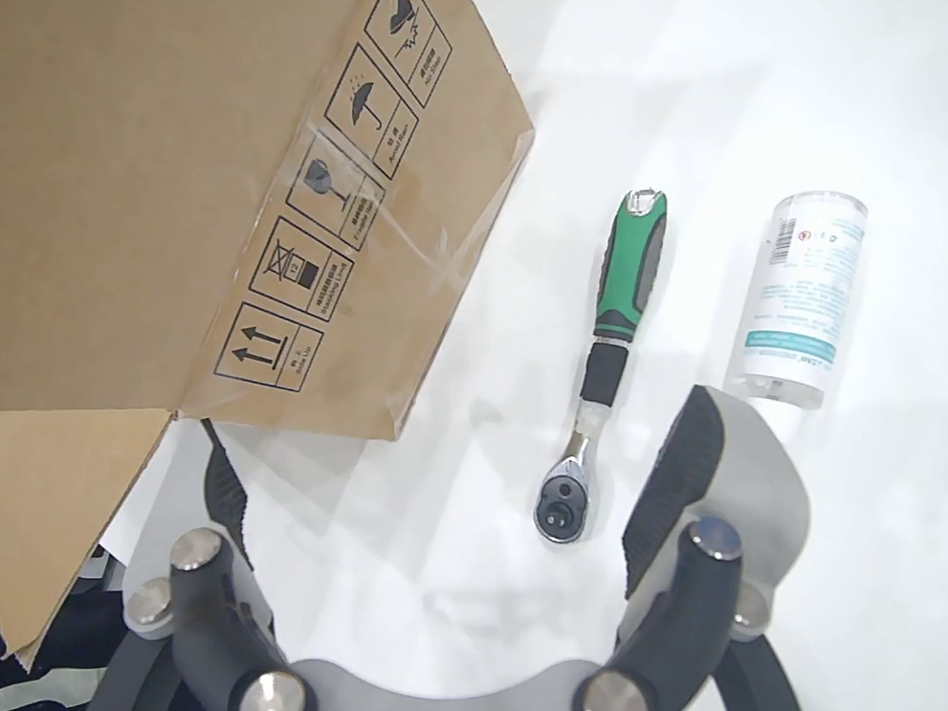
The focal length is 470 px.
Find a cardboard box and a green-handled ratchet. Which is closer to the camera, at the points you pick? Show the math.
Cardboard box: at (277, 247), depth ≈ 19.0 cm
Green-handled ratchet: at (635, 244), depth ≈ 25.3 cm
Compare the depths: 19.0 < 25.3
Closer: cardboard box
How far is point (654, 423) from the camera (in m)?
0.263
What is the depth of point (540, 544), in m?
0.279
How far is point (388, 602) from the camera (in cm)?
31.6
